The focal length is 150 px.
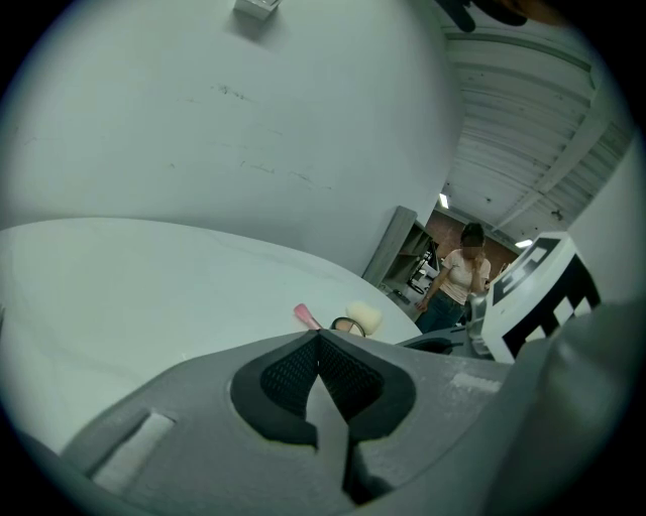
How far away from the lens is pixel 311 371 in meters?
0.091

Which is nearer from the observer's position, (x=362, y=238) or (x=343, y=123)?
(x=343, y=123)

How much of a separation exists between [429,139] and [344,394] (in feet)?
4.293

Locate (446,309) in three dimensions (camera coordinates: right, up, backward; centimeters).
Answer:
(104.6, -45.2, -101.5)

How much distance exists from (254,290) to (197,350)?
11.3cm

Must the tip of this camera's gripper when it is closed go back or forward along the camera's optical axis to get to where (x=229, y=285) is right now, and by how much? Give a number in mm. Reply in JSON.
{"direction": "forward", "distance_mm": 86}

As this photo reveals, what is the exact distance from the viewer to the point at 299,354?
0.259ft

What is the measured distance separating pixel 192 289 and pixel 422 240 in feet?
4.797

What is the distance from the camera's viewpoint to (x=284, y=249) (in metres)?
0.372

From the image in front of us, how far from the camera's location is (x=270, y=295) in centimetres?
21.3

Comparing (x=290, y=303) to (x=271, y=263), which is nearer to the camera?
(x=290, y=303)

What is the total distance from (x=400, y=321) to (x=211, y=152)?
0.545m

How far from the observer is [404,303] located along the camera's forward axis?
117.2cm

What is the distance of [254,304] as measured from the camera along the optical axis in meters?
0.187

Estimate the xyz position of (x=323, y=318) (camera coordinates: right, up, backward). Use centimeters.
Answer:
(0.4, -9.2, -21.2)

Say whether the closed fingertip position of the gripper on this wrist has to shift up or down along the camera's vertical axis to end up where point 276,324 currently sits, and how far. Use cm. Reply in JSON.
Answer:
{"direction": "down", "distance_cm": 3.0}

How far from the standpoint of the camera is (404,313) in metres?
0.309

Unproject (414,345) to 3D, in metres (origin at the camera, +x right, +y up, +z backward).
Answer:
(0.094, -0.090, -0.126)

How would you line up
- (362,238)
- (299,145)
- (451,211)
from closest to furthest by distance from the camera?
(299,145)
(362,238)
(451,211)

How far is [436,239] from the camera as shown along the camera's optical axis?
4.438 metres

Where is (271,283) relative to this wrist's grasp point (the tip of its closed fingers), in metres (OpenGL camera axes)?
(-0.089, 0.008, -0.129)

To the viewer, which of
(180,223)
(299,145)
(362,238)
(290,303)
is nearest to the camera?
(290,303)

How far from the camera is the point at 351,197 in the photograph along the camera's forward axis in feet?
1.955

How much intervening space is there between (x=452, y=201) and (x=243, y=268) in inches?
219.70

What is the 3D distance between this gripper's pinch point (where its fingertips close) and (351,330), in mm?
96

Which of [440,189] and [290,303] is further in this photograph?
[440,189]

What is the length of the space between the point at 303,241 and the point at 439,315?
1.318 metres
